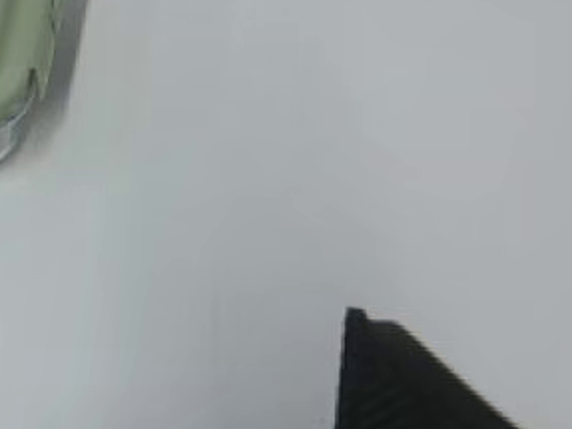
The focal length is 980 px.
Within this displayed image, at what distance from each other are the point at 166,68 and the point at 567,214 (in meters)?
0.175

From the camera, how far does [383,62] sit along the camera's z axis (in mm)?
440

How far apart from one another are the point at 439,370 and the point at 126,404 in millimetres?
249

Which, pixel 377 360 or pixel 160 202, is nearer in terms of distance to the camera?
pixel 377 360

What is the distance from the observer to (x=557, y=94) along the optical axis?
0.441 metres

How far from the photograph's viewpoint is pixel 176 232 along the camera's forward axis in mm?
381

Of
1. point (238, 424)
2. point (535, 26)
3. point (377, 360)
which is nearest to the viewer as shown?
point (377, 360)

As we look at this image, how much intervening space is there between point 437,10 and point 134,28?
0.139 metres

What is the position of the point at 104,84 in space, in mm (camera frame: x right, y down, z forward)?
(-78, -56, 416)

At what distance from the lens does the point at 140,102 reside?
0.413 meters

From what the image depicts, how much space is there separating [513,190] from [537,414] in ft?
0.310

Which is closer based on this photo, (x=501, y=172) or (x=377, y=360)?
(x=377, y=360)

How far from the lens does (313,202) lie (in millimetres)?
396

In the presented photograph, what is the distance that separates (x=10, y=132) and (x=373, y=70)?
0.544ft

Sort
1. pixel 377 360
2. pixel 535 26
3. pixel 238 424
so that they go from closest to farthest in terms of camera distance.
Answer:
pixel 377 360 < pixel 238 424 < pixel 535 26

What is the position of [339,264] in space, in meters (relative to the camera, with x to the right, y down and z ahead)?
(0.020, 0.019, 0.383)

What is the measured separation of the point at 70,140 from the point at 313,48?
0.118 meters

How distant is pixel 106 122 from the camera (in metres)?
0.406

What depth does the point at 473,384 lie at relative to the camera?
0.362 metres

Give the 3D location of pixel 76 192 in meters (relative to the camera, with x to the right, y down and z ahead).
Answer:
(-0.084, -0.009, 0.385)

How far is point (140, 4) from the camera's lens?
1.455ft

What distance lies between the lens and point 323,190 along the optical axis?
1.312 feet
